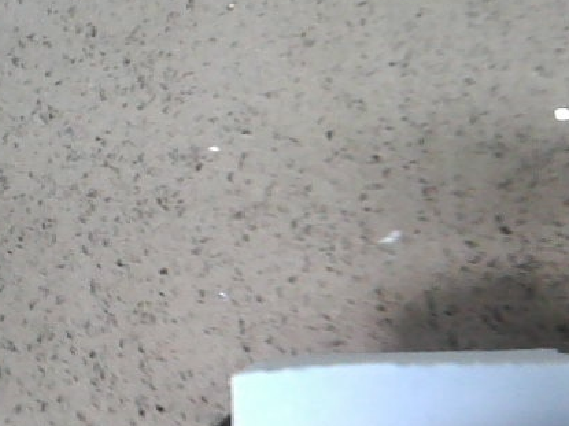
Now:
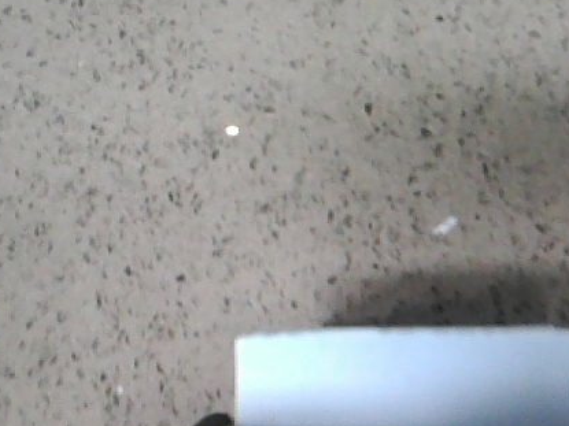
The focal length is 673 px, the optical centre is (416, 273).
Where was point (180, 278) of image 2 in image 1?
[163, 271]
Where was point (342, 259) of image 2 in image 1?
[301, 262]
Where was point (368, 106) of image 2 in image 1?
[329, 133]
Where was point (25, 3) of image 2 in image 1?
[46, 31]
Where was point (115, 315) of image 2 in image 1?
[106, 301]
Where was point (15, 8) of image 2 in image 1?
[38, 35]
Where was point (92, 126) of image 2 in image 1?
[96, 138]
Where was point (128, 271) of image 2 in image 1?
[119, 263]
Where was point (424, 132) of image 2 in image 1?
[375, 157]
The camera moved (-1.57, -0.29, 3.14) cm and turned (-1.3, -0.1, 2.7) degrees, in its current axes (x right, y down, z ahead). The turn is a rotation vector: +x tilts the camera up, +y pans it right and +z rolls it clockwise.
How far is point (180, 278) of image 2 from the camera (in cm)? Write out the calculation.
Match in image 1: (163, 271)
Lens distortion: small
Corrected for the turn = (163, 271) rotated by (1.3, 0.1, -2.7) degrees = (164, 268)
Disparity in x = 164 − 180 = -16 px
Pixels from centre = 164 − 416 = -252 px
Depth = (focal length × move right − pixels from centre × move ahead) / disparity = (673 × (-1.57) − (-252) × 3.14) / (-16) = (-1056.61 − (-791.28)) / (-16) = -265.33 / (-16) = 16.6 cm
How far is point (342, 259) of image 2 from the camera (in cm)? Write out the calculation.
Match in image 1: (301, 262)
Lens distortion: small
Corrected for the turn = (301, 262) rotated by (1.3, 0.1, -2.7) degrees = (301, 252)
Disparity in x = 301 − 342 = -41 px
Pixels from centre = 301 − 416 = -115 px
Depth = (focal length × move right − pixels from centre × move ahead) / disparity = (673 × (-1.57) − (-115) × 3.14) / (-41) = (-1056.61 − (-361.1)) / (-41) = -695.51 / (-41) = 17.0 cm
